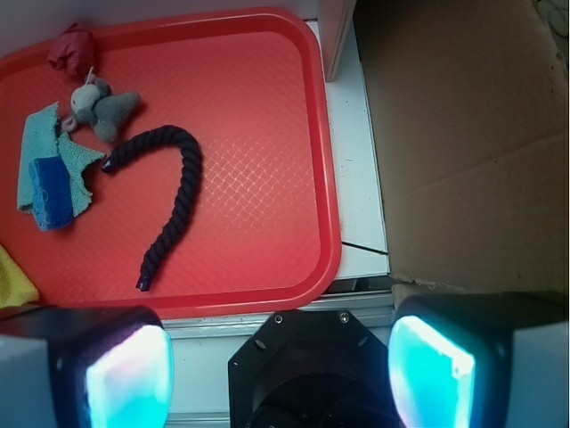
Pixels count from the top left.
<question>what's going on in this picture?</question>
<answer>a gripper is held over a tray with a dark twisted rope, a small plush toy and some bits of cloth on it, with cardboard off to the right.</answer>
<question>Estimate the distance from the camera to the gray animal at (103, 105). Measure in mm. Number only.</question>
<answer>270</answer>
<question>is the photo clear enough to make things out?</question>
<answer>yes, it's a bit soft and dim, but the main objects are easy to make out.</answer>
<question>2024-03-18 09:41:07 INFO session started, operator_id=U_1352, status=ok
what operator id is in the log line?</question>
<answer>U_1352</answer>
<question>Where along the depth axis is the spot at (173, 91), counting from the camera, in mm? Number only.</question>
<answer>301</answer>
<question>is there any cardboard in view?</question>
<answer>yes, on the right side</answer>
